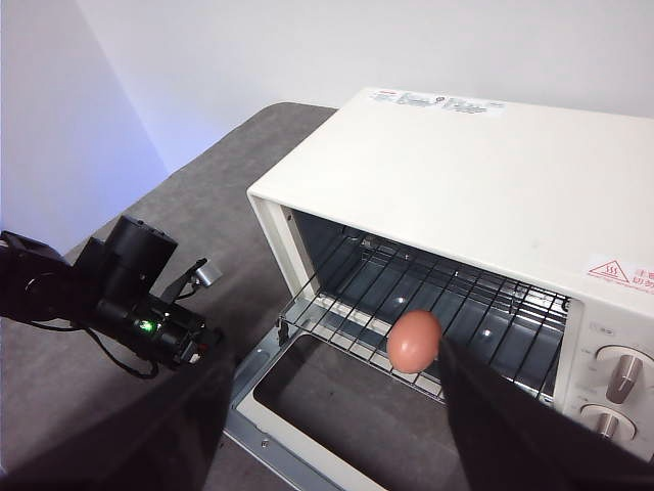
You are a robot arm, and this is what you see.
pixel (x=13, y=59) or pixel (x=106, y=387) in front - Pixel (x=106, y=387).
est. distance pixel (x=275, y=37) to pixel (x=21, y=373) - 28.1 inches.
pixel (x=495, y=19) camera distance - 25.5 inches.
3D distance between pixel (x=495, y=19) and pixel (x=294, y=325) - 19.8 inches.
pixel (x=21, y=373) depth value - 23.9 inches.
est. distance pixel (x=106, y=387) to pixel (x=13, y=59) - 36.0 inches.
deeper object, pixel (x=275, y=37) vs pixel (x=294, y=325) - Pixel (x=275, y=37).
